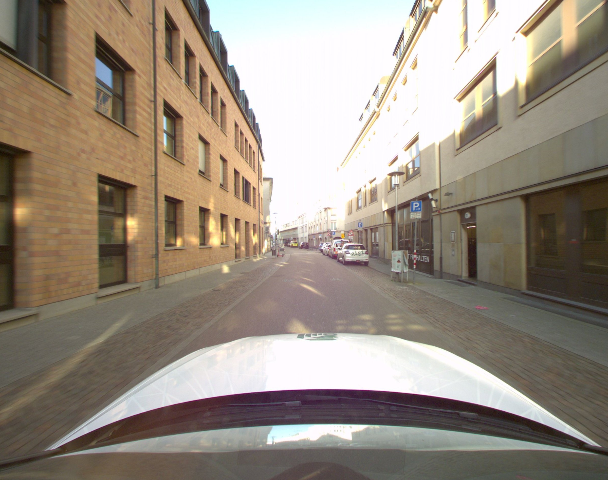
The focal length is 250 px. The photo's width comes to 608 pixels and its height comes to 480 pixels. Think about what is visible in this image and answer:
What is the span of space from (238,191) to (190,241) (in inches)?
369

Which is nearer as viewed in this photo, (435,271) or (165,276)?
(165,276)

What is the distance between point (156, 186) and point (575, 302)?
479 inches

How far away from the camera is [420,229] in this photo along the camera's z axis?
1378 cm

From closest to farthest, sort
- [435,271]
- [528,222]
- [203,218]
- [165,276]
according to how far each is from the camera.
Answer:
[528,222], [165,276], [435,271], [203,218]

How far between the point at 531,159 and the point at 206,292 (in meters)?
10.1

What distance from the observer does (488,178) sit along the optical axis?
763 centimetres

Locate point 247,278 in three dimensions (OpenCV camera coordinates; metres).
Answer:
(-2.55, 1.74, 11.38)

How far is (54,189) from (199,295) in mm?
4273

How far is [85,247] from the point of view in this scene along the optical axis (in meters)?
6.40

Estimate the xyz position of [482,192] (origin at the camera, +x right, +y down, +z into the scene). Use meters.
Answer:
(5.95, -1.56, 7.95)

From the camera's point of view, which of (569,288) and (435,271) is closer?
(569,288)

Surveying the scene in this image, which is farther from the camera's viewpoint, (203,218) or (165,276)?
(203,218)

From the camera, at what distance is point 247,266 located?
17494 mm

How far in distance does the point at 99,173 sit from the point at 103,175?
100 millimetres

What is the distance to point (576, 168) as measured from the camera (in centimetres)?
494

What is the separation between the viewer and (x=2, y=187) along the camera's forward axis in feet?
17.1

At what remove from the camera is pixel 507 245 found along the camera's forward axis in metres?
6.87

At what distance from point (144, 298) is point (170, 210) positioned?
4970 mm

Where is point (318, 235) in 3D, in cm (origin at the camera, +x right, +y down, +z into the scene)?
(303, -97, 4998)

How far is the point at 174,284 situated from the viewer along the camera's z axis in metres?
9.93

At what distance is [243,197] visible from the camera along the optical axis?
21.7 m

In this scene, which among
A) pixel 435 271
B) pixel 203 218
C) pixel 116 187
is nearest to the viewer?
pixel 116 187
